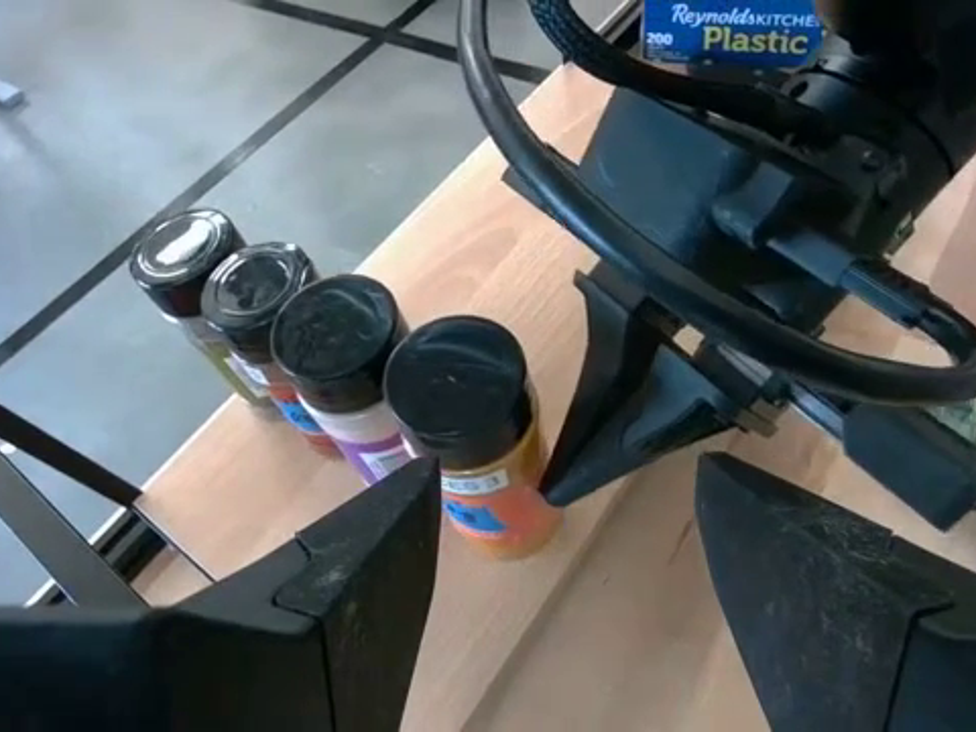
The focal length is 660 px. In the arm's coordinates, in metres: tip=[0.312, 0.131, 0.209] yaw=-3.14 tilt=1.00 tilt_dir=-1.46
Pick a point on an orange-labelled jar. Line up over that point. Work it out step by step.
Orange-labelled jar: pixel (460, 393)
Where the gripper would land: (611, 717)
Gap right in the picture ≈ -0.033 m
Gap up in the picture ≈ 0.060 m
Picture right, in the arm's axes = (cos(yaw), sin(yaw)) = (cos(-3.14), sin(-3.14)) = (-1.000, -0.002)
Picture up, in the arm's axes = (-sin(yaw), cos(yaw)) = (0.002, -1.000)
Move = gap right · picture right + gap up · picture up = -0.033 · (-1.000, -0.002) + 0.060 · (0.002, -1.000) = (0.033, -0.060) m
Target = tip + move = (0.312, 0.131) + (0.033, -0.060) = (0.345, 0.071) m
Distance to move = √(0.033² + (-0.060)²) = 0.068 m
Lined up already (within 0.02 m)? 0.068 ≥ 0.02, so no
